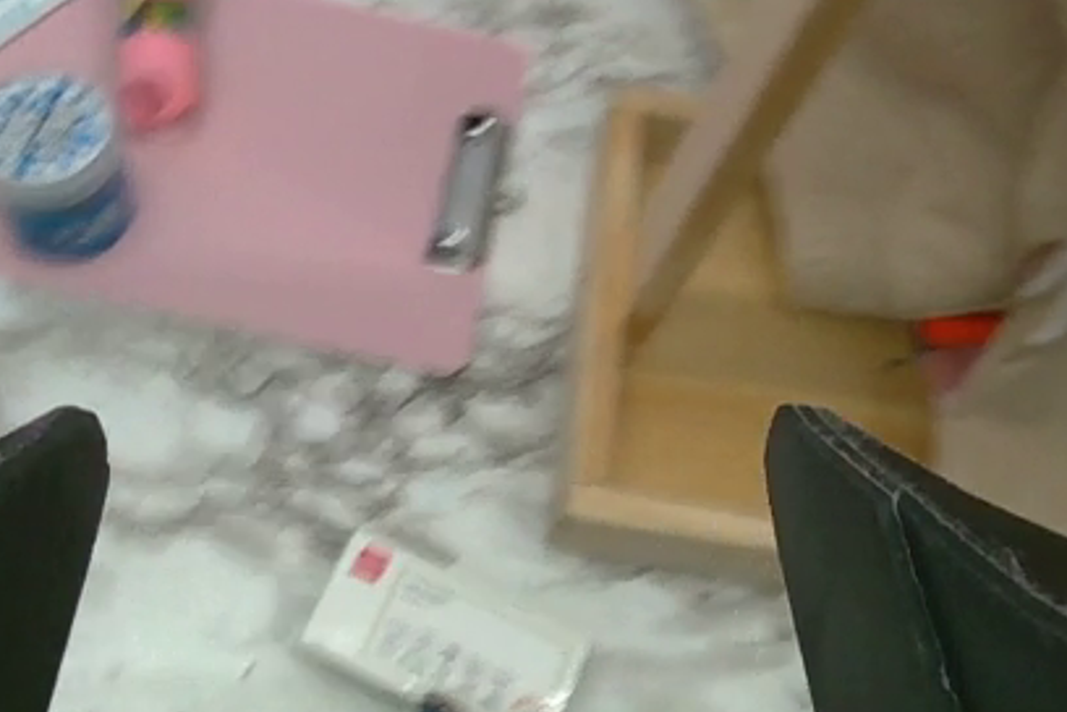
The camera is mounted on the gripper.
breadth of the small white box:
2.0in.
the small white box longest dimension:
4.3in.
